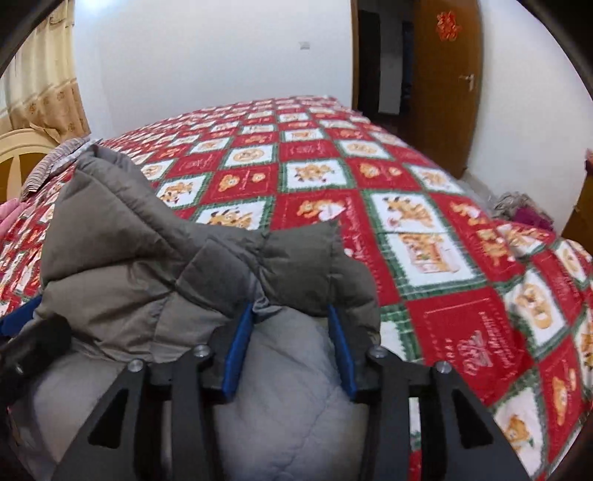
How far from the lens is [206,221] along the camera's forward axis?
0.22 m

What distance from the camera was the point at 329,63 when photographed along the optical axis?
4.871 ft

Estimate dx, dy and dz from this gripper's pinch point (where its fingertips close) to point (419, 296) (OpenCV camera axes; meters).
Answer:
(0.093, -0.005, 0.014)

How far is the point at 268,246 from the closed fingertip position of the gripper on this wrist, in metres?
0.04

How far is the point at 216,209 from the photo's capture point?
0.767ft

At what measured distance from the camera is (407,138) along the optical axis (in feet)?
7.10

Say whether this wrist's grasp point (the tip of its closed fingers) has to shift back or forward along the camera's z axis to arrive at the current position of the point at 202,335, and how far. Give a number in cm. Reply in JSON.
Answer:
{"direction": "back", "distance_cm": 2.2}

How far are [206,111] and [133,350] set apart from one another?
1135 millimetres

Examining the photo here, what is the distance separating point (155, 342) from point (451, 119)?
2.34 metres

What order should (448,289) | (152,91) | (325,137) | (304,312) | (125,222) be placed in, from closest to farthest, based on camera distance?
(125,222), (304,312), (448,289), (325,137), (152,91)

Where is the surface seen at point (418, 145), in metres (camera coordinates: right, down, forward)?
(1.412, -1.175, 2.008)

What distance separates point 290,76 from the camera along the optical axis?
1568 millimetres

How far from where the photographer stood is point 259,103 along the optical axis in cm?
89.7

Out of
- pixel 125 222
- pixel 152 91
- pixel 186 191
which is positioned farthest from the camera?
pixel 152 91

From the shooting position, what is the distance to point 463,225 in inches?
7.84

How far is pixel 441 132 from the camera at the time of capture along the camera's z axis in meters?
1.57

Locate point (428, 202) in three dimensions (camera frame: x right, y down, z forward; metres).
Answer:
(0.166, -0.059, 0.231)

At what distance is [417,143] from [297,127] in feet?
7.47

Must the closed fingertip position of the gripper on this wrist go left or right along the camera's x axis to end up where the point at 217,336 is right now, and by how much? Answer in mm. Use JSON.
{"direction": "left", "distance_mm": 30}

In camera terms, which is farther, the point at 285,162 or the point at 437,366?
the point at 285,162

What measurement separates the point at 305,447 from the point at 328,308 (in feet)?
0.23

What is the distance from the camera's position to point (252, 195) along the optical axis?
0.821 feet

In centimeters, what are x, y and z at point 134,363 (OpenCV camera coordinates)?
(-5.6, 4.0, 6.0)

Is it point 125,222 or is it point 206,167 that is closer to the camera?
point 125,222

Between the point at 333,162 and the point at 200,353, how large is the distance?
30.2 cm

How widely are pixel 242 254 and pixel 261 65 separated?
6.951 feet

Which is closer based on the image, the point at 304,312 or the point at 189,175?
the point at 304,312
